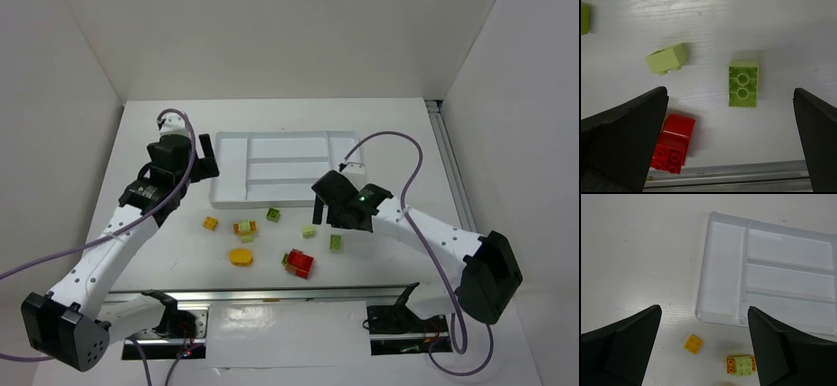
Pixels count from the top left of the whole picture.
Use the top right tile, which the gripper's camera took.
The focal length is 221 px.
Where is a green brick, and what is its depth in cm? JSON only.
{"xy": [743, 84], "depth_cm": 22.9}
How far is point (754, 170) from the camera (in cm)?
28.7
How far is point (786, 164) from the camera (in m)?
0.282
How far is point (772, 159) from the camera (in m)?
0.281
